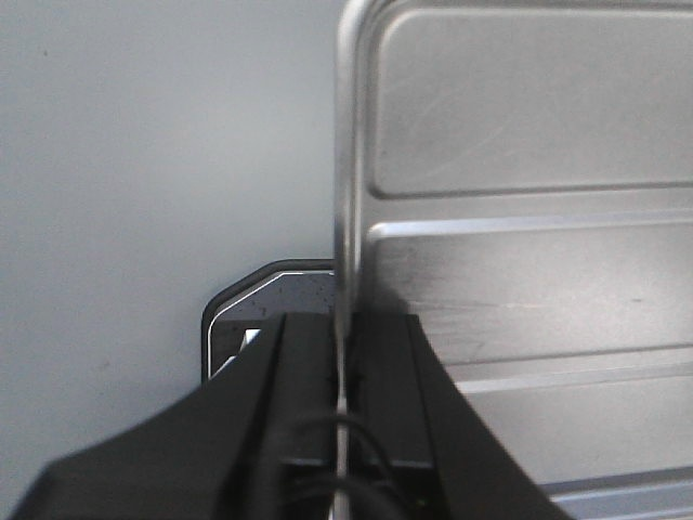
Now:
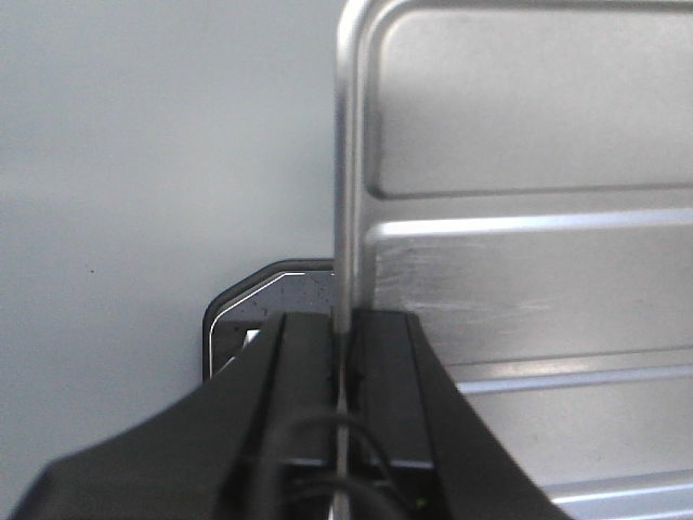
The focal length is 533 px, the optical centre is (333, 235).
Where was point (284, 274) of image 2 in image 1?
[282, 274]
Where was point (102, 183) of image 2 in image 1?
[101, 183]
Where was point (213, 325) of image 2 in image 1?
[212, 325]
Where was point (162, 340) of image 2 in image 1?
[161, 339]
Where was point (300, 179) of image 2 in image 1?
[298, 178]
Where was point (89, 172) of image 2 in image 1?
[88, 172]
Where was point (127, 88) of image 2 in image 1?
[125, 88]
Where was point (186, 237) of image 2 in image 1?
[185, 237]
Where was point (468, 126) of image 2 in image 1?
[464, 123]
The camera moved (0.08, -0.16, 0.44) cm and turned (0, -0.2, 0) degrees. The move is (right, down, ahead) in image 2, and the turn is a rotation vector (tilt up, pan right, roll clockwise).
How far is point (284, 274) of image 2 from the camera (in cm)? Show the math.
Same point in image 1: (282, 274)
Lens distortion: small
With the camera's turn undone = (282, 274) rotated by (0, 0.2, 0) degrees = (284, 274)
Shift in x = 284 - 284 = 0 px, too small to triangulate
Depth ≈ 81.1 cm
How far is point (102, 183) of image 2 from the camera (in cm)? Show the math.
Same point in image 1: (101, 183)
Lens distortion: small
With the camera's turn undone = (101, 183) rotated by (0, 0.2, 0) degrees = (103, 183)
Shift in x = 103 - 102 = 1 px, too small to triangulate
Depth ≈ 90.2 cm
